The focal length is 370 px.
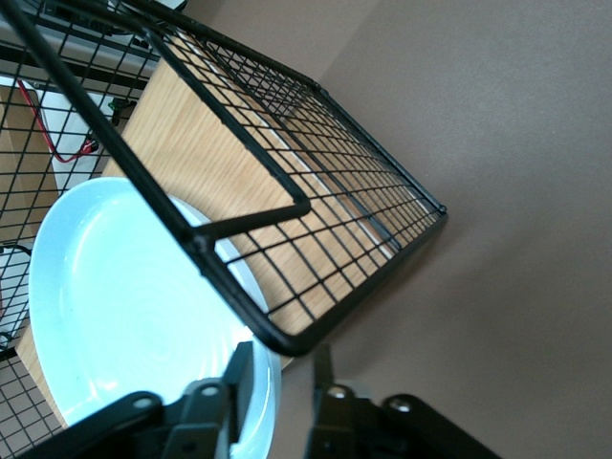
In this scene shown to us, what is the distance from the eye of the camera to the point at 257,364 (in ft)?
0.57

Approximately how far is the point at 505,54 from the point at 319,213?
21.3 cm

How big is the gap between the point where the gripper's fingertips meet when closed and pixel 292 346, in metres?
0.10

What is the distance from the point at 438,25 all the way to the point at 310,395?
0.35 m

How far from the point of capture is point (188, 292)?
0.19 meters

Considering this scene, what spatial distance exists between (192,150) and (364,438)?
0.15 metres

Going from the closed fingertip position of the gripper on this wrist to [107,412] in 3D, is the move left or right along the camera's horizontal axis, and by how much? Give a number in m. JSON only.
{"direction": "left", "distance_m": 0.048}

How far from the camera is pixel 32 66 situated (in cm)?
27.6

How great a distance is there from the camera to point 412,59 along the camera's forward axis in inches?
11.10

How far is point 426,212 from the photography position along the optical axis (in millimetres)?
249

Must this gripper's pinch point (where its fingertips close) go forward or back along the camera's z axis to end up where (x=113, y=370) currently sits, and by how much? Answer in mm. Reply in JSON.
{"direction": "forward", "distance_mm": 70}

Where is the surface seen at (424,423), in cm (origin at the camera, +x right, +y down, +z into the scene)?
(3.2, 5.3, 10.2)

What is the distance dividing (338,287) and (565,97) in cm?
23.0

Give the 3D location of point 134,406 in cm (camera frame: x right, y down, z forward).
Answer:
(-5.1, 5.1, 10.7)

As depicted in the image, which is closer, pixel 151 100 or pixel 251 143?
pixel 251 143

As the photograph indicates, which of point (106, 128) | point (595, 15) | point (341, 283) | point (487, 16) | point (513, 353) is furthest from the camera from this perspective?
point (513, 353)

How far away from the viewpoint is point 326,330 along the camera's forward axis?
3.13 inches

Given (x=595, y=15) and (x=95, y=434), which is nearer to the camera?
(x=95, y=434)

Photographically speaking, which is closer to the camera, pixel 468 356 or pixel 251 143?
pixel 251 143

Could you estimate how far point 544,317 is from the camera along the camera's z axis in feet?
0.88

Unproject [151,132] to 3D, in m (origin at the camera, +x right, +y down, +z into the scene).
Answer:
(-0.082, -0.052, 0.193)

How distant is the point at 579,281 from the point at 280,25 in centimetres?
31.3

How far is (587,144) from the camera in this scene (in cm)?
24.1

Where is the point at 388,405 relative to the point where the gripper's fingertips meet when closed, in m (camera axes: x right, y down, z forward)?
(0.035, -0.007, -0.054)

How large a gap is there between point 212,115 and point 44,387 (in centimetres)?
25.9

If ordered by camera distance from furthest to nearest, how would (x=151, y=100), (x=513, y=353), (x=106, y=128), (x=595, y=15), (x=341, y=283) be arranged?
(x=513, y=353) → (x=595, y=15) → (x=151, y=100) → (x=341, y=283) → (x=106, y=128)

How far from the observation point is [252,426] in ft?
0.59
